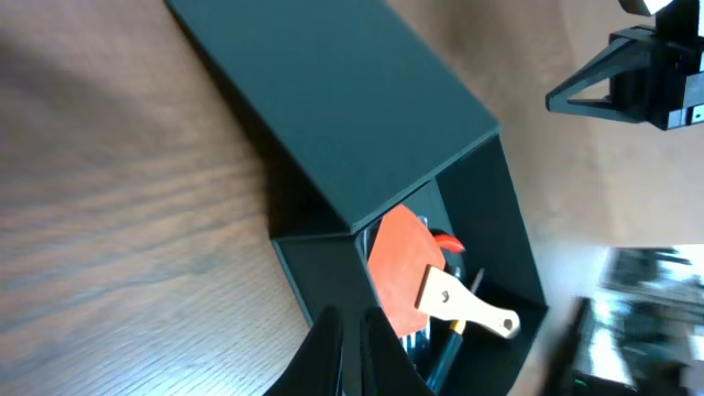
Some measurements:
| the point at (136, 307) vs the point at (218, 129) nearer | The point at (136, 307). |
| the point at (375, 245) distance to camera | 24.3 cm. |
| Distance (the point at (615, 381), the point at (136, 307)) | 57.9 cm. |
| real distance the point at (375, 245) to the point at (453, 62) | 29.9 cm. |
| distance the point at (300, 123) to the point at (218, 129) | 6.1 cm. |
| more distant of the point at (615, 381) / the point at (300, 123) | The point at (615, 381). |
